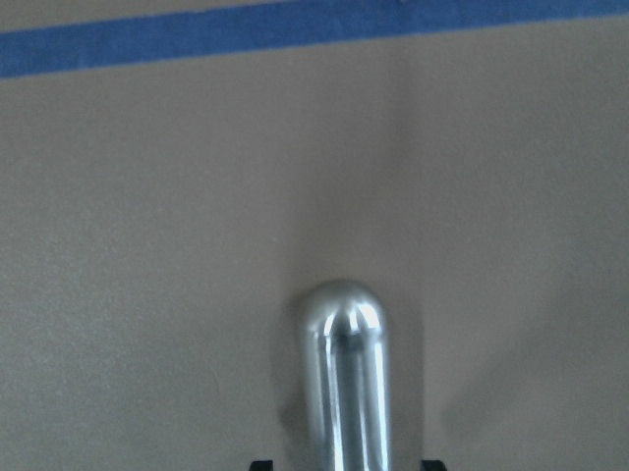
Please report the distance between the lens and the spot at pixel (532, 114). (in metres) 0.113
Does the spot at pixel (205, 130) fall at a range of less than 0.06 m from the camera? No
